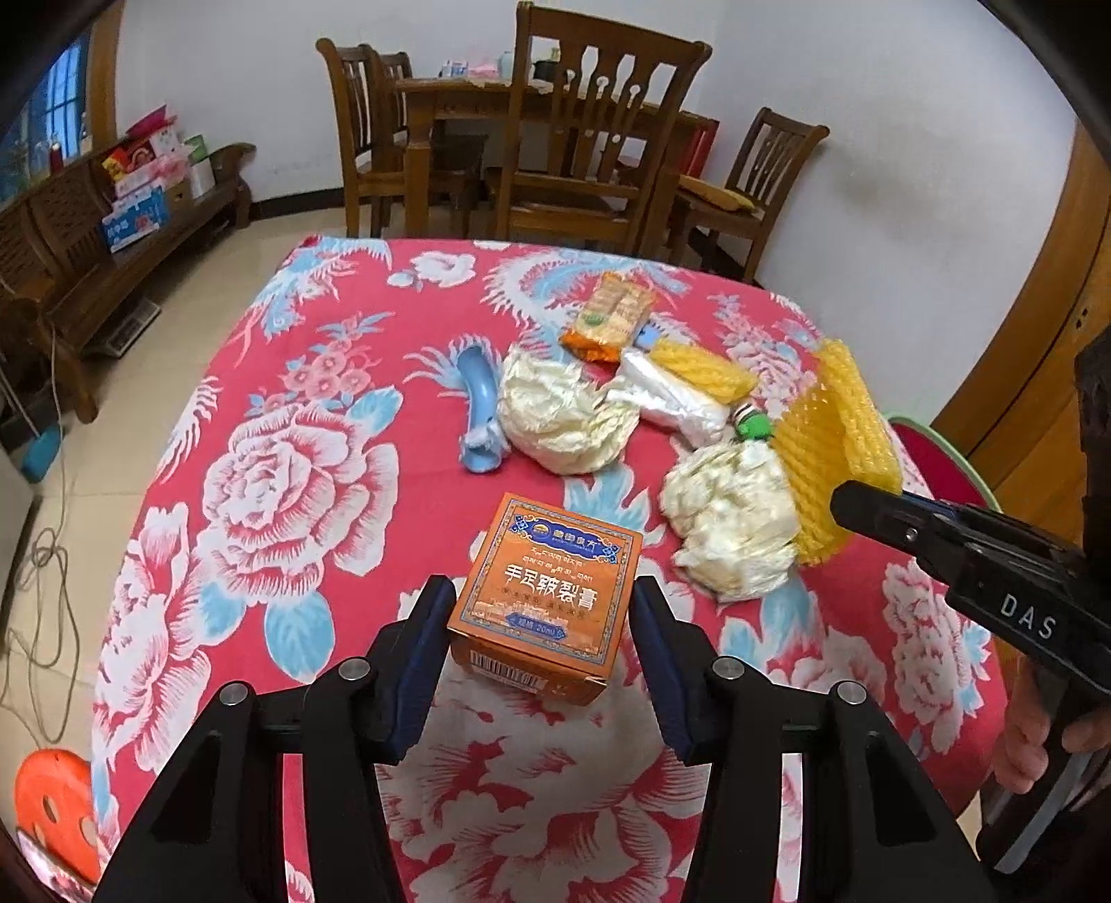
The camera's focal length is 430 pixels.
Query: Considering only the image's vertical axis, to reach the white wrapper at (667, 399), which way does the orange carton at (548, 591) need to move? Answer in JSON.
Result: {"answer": "up"}
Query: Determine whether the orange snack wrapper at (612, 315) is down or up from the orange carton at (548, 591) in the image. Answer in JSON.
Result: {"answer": "up"}
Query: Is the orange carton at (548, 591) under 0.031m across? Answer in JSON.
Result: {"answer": false}
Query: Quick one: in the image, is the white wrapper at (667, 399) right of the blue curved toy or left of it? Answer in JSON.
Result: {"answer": "right"}
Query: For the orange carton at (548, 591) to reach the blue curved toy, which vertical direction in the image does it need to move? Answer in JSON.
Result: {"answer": "up"}
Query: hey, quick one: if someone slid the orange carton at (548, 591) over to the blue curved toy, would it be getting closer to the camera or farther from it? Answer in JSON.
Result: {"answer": "farther"}
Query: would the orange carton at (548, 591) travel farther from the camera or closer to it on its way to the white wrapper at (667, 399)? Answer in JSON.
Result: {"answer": "farther"}
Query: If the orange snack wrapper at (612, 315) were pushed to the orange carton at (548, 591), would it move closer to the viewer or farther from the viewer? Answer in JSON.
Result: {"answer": "closer"}
